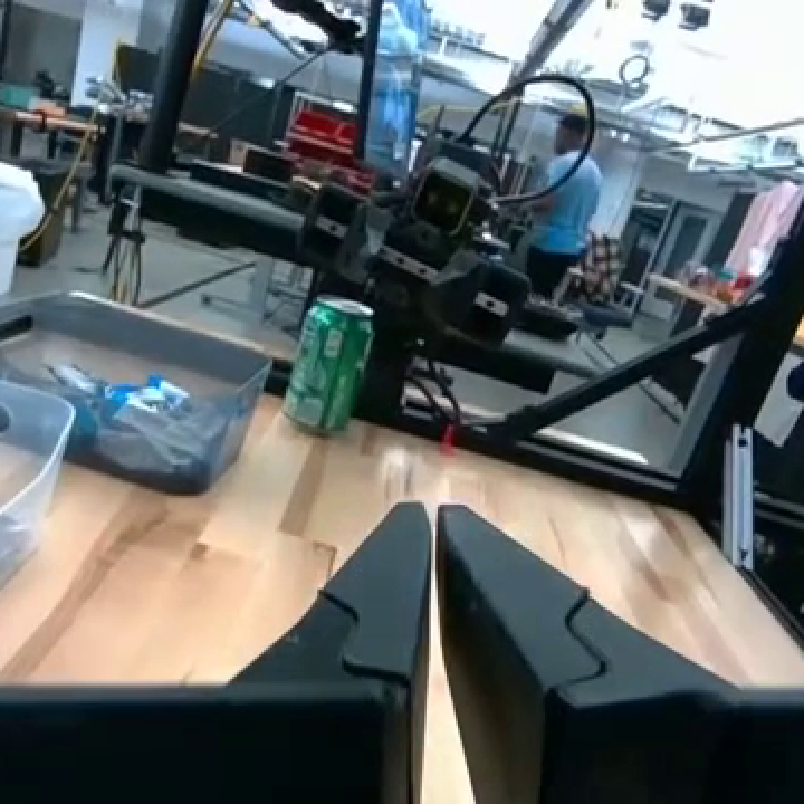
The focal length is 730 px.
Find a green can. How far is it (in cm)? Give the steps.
Location: (329, 362)
Opposite edges: (314, 432), (345, 300)
Size in pixels = sqrt((345 - 314)**2 + (432 - 300)**2) = 136 px
True size ~ 12.6 cm
Depth = focal length * true size / size in pixels = 730 * 12.6 / 136 = 67.6 cm
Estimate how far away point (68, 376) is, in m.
0.59
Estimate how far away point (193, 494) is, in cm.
51.0
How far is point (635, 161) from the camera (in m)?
4.20
